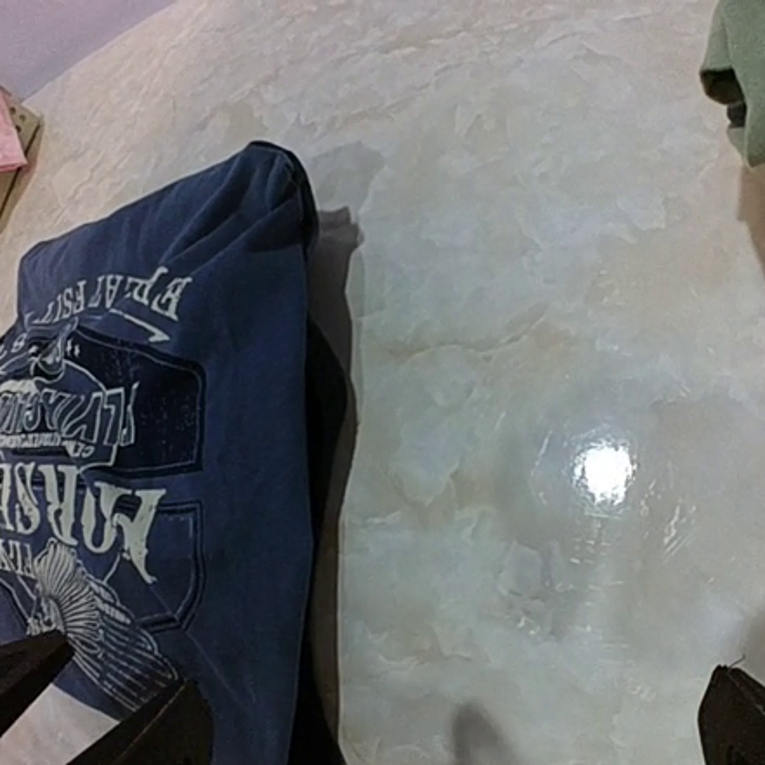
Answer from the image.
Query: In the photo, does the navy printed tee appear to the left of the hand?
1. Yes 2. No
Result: 1.
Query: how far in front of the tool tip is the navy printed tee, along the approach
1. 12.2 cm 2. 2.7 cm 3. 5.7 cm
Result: 1.
